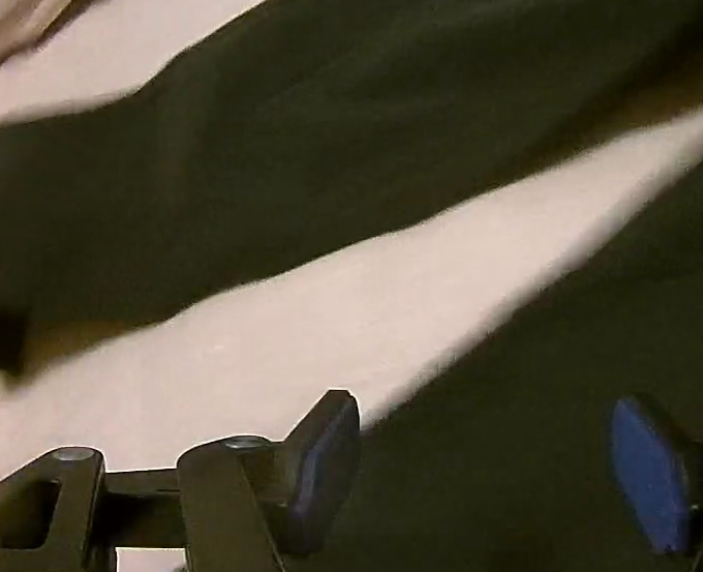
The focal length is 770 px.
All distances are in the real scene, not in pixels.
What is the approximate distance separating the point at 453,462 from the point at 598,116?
0.158m

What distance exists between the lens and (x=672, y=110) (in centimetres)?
29.1

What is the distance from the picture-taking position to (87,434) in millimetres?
390

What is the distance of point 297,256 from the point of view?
363 mm

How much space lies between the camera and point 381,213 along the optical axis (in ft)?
1.138

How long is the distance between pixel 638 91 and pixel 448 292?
0.117 meters

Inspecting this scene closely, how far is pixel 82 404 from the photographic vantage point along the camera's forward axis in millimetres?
401

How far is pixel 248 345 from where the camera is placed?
357mm

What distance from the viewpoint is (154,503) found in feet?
0.301

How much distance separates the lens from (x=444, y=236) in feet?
1.073

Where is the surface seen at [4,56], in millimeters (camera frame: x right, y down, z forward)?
(-331, -201, 642)

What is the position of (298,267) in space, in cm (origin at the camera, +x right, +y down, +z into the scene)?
(-2.5, -0.9, 36.2)

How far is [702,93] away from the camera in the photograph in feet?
0.941

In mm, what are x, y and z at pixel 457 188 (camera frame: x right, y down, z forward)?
(46, -42, 330)
